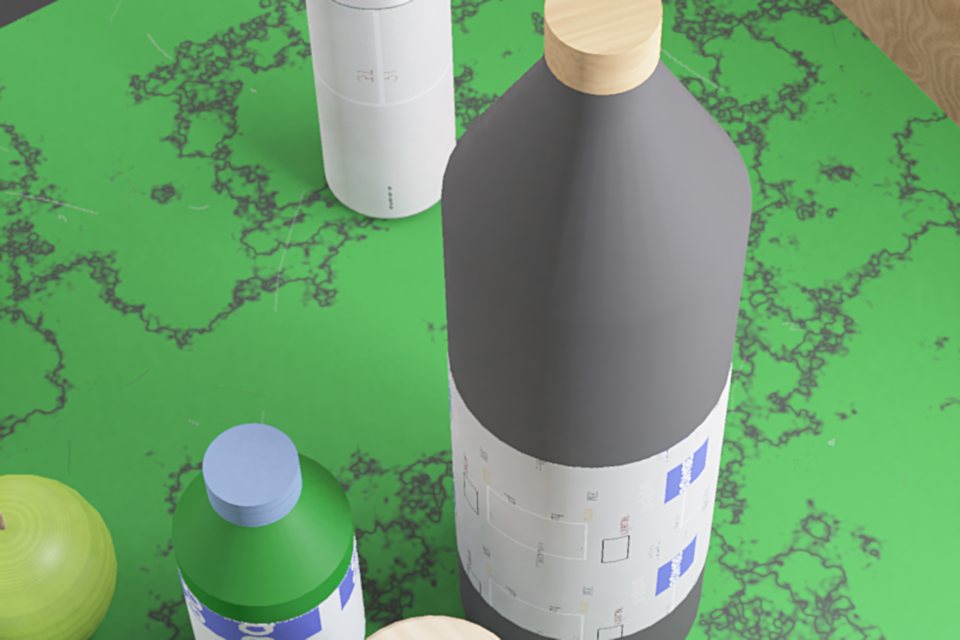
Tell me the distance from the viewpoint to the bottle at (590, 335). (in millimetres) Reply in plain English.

I'd say 661 mm.

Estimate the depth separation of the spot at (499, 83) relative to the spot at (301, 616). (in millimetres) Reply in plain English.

The spot at (499, 83) is farther by 222 mm.

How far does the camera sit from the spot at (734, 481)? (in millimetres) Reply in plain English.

Close to 896 mm.

